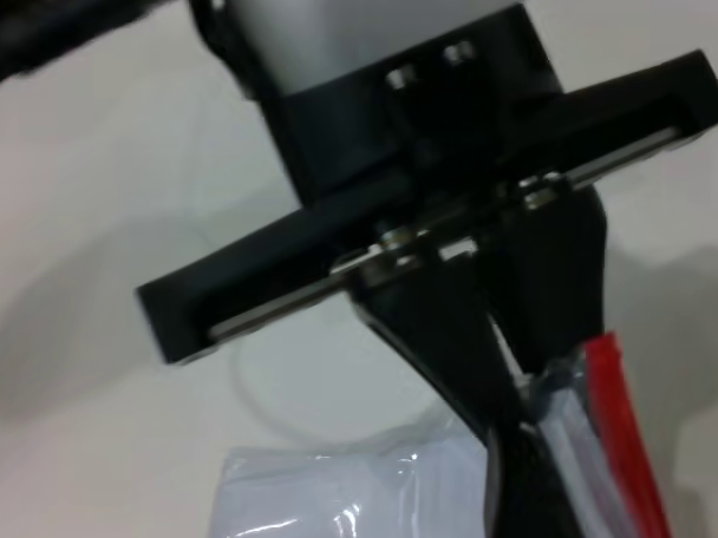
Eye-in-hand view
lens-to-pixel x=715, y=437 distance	22 cm
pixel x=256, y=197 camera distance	38 cm
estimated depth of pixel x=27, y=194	49 cm
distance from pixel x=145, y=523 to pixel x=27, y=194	28 cm
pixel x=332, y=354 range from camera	30 cm
